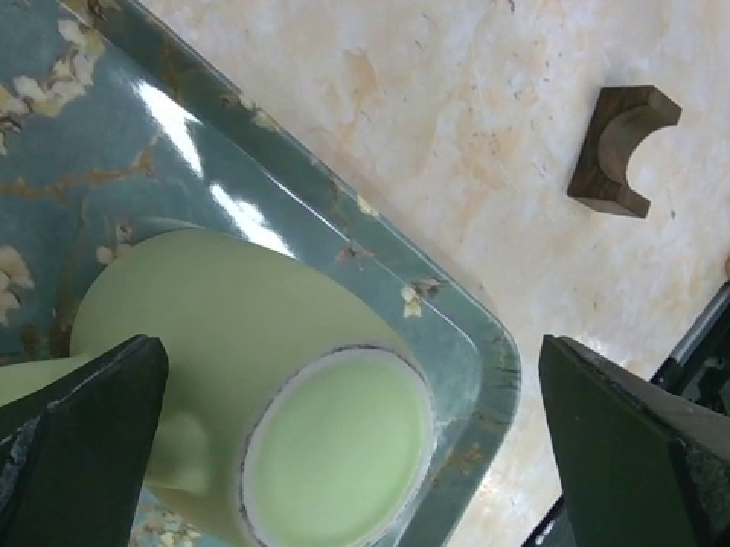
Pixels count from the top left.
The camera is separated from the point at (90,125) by 204 millimetres.
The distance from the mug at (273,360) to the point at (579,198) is 251 millimetres.
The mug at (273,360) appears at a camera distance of 137 millimetres.
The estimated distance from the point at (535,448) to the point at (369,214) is 196 millimetres.
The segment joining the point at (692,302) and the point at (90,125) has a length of 387 millimetres.
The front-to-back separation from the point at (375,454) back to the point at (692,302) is 287 millimetres.
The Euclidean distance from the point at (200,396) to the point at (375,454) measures 42 millimetres.
